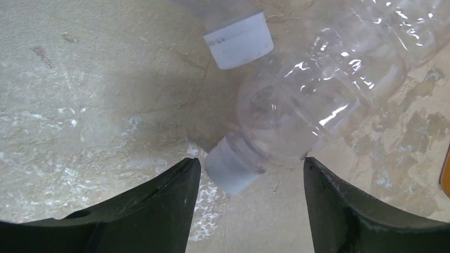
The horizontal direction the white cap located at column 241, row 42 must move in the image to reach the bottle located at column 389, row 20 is right.
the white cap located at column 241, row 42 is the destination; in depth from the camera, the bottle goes closer
